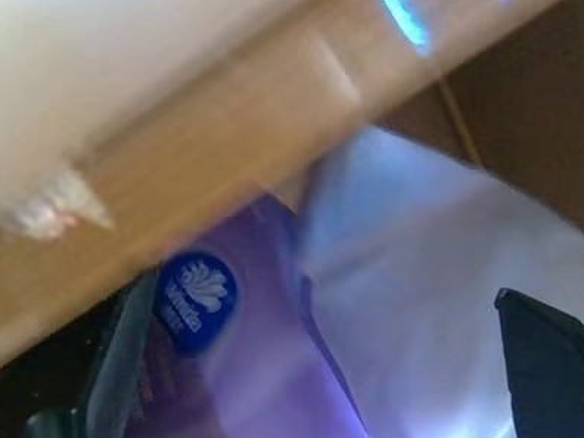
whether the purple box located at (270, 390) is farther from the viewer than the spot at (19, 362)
yep

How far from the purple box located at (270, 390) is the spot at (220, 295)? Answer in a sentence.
I'd say 24 mm.

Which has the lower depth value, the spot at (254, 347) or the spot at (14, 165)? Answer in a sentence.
It's the spot at (14, 165).

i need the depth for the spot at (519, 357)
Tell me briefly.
About 102 mm from the camera.

